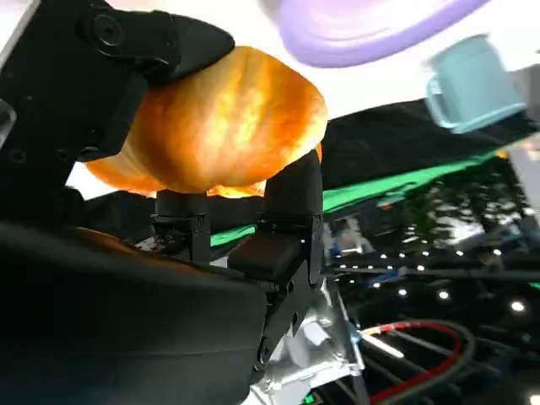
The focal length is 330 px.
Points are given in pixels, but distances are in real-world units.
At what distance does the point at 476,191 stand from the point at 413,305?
2.107m

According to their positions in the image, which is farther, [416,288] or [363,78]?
[416,288]

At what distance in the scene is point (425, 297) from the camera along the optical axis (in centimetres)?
503.7

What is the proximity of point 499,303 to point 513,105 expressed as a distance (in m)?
5.050

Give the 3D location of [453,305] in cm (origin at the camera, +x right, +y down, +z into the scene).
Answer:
(262.1, 142.5, 469.9)

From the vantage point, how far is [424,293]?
200.10 inches

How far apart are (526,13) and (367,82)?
18.4 centimetres

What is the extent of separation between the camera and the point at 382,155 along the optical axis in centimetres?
88.6

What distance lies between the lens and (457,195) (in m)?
3.920

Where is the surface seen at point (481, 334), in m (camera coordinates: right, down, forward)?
(2.705, 1.657, 4.199)

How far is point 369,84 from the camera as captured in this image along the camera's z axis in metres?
0.424

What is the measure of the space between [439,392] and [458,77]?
450.3 centimetres

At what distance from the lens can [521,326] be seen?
13.166 ft

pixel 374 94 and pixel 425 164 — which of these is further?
pixel 425 164

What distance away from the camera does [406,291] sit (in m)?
5.307

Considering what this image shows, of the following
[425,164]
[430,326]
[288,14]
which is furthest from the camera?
[430,326]

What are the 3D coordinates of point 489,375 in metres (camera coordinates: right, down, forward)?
(2.552, 1.985, 3.809)

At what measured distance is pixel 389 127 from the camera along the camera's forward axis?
903mm

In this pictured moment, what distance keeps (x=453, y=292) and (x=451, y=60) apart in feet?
17.267

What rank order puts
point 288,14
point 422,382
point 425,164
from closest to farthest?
1. point 288,14
2. point 425,164
3. point 422,382

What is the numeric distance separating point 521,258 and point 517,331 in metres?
0.953

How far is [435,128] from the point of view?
0.918 metres

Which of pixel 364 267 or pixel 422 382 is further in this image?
pixel 364 267
